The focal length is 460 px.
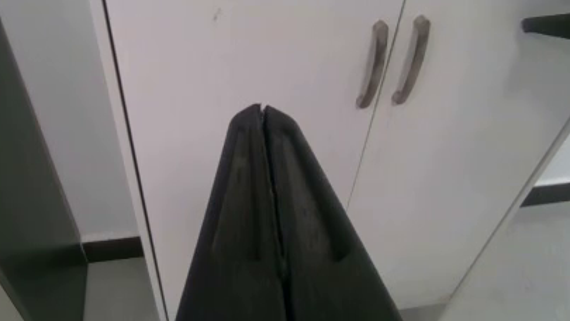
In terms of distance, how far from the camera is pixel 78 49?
651mm

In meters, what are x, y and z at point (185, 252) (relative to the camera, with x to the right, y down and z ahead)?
(-0.133, 0.121, 0.595)

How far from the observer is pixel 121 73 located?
38.8 cm

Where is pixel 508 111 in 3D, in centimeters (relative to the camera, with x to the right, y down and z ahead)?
(25.3, -5.7, 55.5)

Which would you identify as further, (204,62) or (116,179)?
(116,179)

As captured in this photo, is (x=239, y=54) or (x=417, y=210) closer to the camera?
(x=239, y=54)

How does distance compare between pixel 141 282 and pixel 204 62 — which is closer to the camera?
pixel 204 62

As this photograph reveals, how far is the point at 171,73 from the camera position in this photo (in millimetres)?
401

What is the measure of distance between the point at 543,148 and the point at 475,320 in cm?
50.5

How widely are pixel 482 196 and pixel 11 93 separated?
688 mm

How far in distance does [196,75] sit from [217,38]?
0.041 m

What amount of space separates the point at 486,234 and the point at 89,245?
76.2 centimetres

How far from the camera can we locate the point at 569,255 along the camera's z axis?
1112 mm

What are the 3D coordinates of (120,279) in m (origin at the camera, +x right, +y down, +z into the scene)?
(-0.365, 0.262, 0.977)

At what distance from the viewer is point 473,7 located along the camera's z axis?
439 millimetres

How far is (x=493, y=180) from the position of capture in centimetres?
64.8

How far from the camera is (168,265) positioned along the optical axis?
0.612 meters

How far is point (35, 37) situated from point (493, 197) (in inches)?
27.32

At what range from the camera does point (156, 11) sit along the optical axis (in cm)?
35.8

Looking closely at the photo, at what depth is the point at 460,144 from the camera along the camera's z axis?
57.5cm

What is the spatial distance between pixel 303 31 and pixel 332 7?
0.032m

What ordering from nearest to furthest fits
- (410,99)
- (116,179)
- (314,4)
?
1. (314,4)
2. (410,99)
3. (116,179)

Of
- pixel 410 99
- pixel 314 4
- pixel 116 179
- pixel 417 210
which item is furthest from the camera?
pixel 116 179
